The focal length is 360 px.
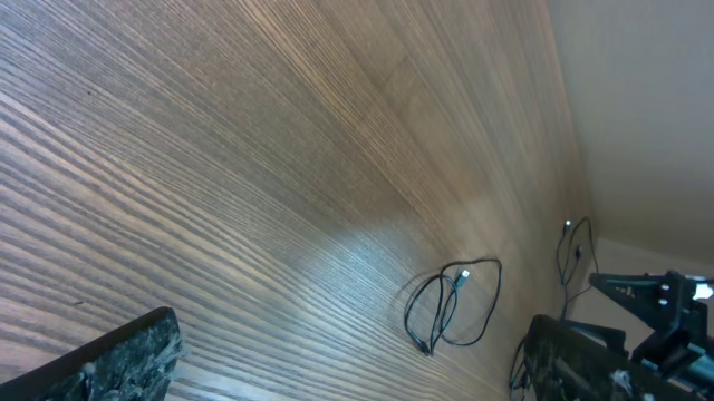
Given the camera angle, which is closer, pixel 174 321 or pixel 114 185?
pixel 174 321

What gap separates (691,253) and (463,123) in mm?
852

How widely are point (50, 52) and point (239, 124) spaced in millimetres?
100

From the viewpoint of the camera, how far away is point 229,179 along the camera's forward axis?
0.804 ft

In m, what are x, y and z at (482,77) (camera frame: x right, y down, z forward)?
(0.152, -0.151, 0.438)

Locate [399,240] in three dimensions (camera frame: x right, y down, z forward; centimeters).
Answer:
(4.5, 4.1, 38.7)

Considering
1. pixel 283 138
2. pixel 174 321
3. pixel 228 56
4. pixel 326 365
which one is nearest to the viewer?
pixel 174 321

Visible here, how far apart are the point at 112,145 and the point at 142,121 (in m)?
0.020

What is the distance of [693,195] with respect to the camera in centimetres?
71.3

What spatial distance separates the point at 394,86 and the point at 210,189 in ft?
0.630

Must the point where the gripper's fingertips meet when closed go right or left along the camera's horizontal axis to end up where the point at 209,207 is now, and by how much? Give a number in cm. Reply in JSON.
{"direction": "left", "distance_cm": 9.7}

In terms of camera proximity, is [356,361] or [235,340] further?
[356,361]

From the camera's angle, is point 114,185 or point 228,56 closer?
point 114,185

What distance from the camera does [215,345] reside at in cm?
26.3

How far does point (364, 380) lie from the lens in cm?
39.5

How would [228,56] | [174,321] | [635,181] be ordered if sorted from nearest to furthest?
1. [174,321]
2. [228,56]
3. [635,181]

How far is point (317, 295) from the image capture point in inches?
12.64

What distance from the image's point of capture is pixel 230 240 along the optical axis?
254mm

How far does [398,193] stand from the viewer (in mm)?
371

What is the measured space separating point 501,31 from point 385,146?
0.244 m

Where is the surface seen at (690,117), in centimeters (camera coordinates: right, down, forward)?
(53.2, -13.5, 57.3)

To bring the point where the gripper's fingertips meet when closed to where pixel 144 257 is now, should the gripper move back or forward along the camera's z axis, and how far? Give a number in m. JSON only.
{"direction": "forward", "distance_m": 0.123}

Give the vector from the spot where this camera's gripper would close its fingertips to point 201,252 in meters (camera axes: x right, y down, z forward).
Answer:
(-0.104, 0.000, 0.146)

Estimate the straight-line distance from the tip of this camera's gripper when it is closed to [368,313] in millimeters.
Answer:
293

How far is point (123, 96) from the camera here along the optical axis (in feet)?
0.638

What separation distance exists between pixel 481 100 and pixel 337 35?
236 mm

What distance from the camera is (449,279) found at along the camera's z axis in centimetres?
47.7
